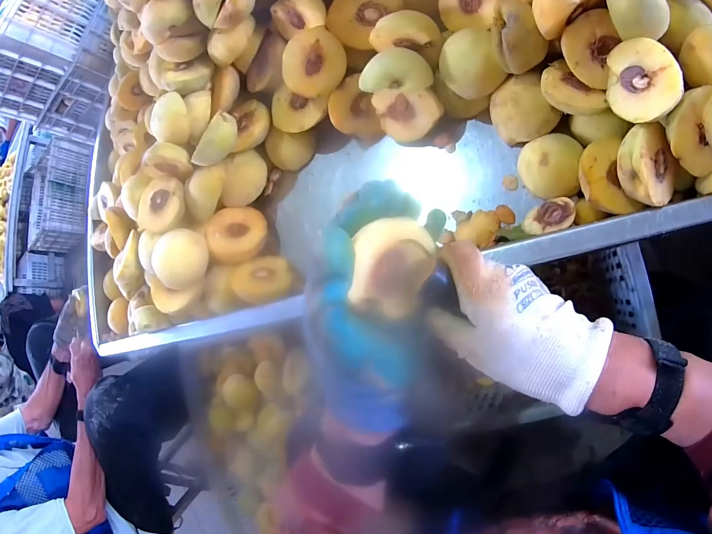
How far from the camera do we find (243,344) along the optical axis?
2.067 ft

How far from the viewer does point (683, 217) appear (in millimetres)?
201

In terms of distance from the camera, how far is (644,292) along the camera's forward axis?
13.55 inches

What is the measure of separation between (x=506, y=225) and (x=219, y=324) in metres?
0.31

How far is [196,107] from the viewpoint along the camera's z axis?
0.35 meters

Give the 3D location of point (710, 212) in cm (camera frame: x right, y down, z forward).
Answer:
(26.8, -4.5, 18.9)

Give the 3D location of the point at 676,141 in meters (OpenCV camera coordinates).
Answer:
(0.221, -0.092, 0.182)

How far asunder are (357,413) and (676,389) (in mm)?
203

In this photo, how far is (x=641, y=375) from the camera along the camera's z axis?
0.16 metres

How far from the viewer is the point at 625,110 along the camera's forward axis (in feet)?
0.66

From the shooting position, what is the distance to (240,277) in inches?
14.92

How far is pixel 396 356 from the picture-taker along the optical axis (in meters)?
0.23

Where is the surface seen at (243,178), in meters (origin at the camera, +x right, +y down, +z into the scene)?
(-0.127, -0.096, 0.396)

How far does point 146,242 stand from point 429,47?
0.36 m

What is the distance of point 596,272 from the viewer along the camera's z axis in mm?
558
